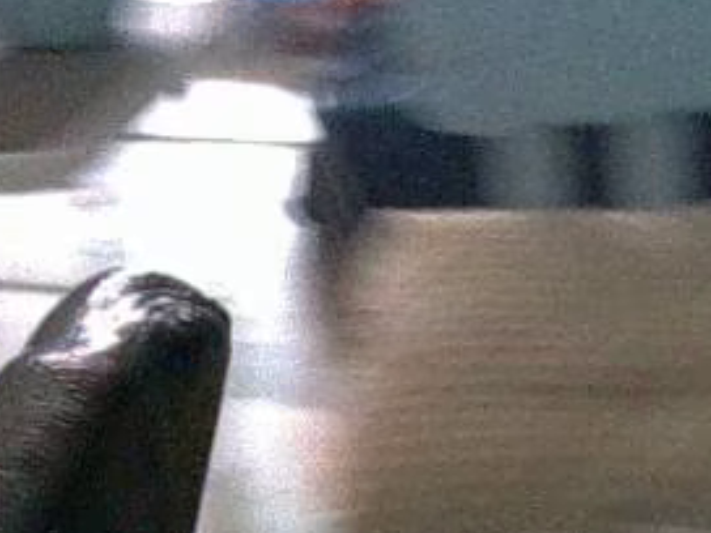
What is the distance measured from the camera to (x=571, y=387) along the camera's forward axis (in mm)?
620

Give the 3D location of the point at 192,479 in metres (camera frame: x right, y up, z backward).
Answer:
(-0.014, -0.019, -0.097)

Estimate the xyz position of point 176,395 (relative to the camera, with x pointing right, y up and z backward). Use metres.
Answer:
(-0.014, -0.011, -0.091)

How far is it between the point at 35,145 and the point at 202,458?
92.7 cm

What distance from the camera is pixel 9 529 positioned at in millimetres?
66

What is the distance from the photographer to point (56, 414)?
0.076 m

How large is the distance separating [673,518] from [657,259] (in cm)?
18.9

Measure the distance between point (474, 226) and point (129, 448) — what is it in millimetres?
692

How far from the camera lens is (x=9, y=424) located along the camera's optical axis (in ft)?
0.248

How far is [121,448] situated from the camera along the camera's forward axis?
7.8 centimetres

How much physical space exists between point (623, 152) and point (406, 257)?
0.184 m

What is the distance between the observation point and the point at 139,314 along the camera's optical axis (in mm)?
91

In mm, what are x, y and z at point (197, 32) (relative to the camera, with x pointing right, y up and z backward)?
(-157, 237, -1119)

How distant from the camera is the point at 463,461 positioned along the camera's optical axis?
1.996ft

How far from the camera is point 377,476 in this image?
62.1 cm

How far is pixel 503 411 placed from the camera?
62.0cm
